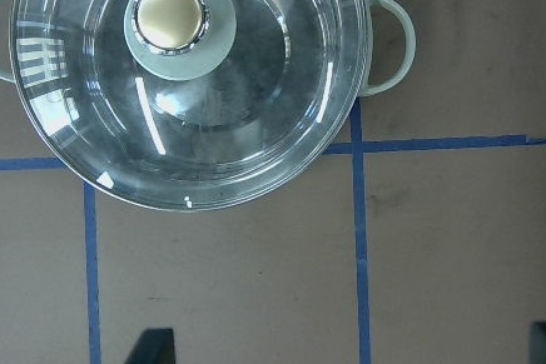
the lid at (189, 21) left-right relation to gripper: left
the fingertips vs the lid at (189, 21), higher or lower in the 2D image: lower
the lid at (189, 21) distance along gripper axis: 181 mm
